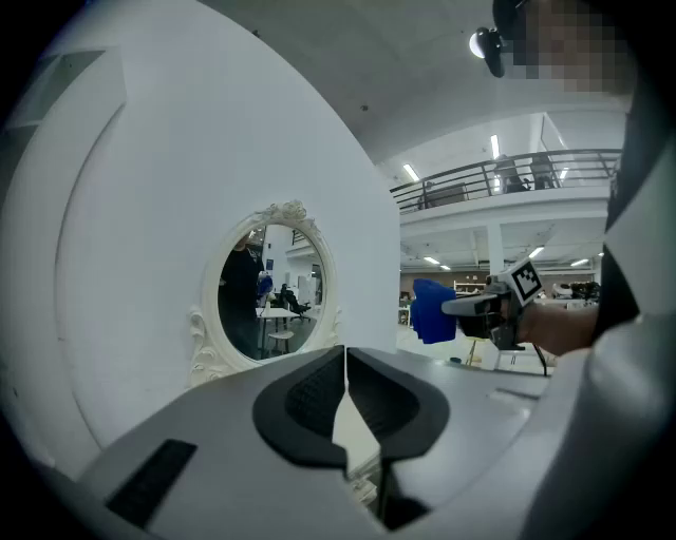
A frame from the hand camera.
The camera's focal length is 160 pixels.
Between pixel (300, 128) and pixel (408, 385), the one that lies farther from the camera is pixel (300, 128).
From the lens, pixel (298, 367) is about 76 millimeters away.
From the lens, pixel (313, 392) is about 70 millimeters away.
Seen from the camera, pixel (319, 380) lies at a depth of 76 millimeters.
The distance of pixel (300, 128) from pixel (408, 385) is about 1035 millimeters.
